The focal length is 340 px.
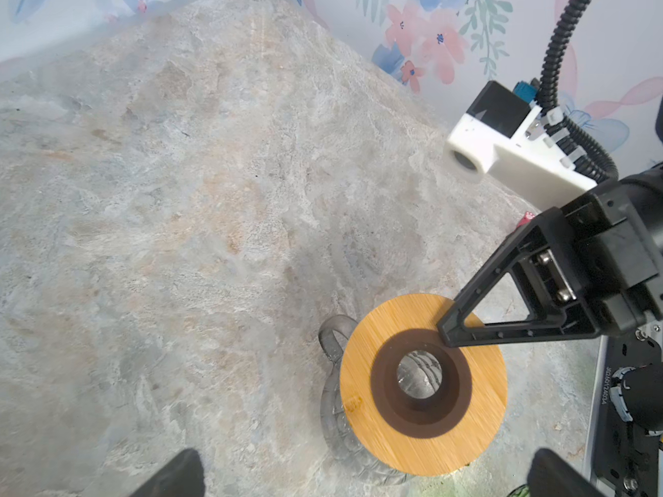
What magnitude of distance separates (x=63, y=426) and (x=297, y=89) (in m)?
0.427

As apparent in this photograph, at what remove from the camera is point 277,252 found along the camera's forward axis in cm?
36.8

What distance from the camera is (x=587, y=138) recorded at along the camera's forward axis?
0.212m

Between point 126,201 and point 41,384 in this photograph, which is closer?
point 41,384

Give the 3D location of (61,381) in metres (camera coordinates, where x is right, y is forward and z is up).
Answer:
(-0.204, 0.281, -0.096)

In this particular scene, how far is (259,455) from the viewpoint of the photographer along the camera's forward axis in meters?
0.276

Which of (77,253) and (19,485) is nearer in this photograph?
(19,485)

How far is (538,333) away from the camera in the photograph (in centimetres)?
17.2

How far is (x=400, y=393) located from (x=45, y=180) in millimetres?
375

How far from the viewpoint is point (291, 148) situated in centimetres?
44.3

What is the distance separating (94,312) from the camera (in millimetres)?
309

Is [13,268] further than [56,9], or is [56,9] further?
[56,9]

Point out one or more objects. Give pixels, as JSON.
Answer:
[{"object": "wooden ring", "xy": [366, 380]}]

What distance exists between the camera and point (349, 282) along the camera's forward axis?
0.367m

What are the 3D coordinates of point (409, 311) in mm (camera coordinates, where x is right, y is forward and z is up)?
(51, 214, -39)

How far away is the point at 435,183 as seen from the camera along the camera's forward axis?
18.36 inches

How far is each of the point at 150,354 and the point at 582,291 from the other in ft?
1.045

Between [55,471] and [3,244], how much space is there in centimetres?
18.5
